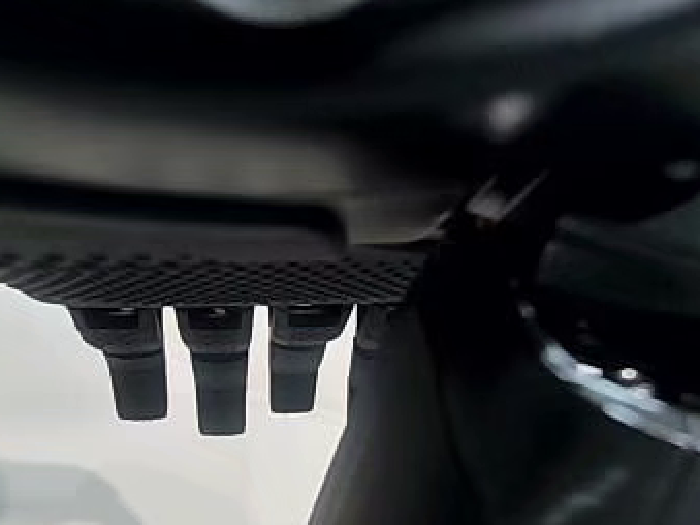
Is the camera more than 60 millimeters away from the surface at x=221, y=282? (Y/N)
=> Y
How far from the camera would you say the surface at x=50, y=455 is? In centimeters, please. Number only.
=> 22.9
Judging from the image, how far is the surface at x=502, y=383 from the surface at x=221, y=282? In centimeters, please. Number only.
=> 4.3
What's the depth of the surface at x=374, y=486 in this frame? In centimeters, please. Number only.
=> 7.2
